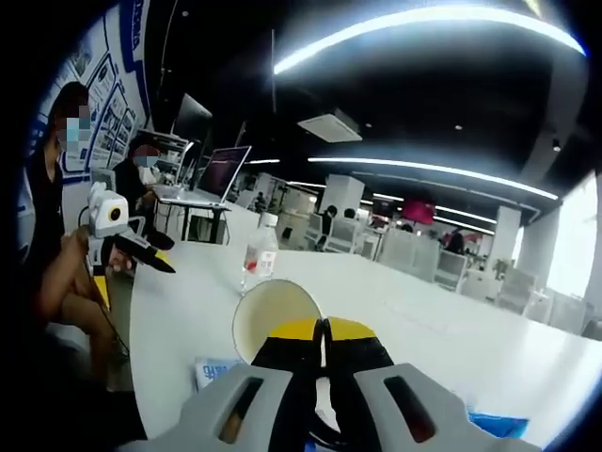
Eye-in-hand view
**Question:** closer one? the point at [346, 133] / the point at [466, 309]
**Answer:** The point at [466, 309]

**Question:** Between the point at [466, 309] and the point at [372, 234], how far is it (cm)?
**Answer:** 350 cm

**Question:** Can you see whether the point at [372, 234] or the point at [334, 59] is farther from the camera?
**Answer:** The point at [372, 234]

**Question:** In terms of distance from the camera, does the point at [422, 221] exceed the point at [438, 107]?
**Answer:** Yes

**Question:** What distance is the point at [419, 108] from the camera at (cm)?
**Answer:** 226 cm

